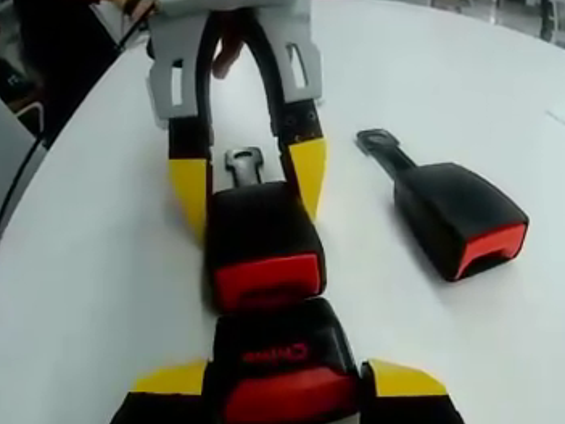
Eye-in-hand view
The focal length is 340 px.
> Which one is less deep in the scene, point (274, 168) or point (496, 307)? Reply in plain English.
It's point (496, 307).
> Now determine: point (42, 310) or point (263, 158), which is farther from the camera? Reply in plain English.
That's point (263, 158).
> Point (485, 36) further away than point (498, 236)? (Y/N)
Y
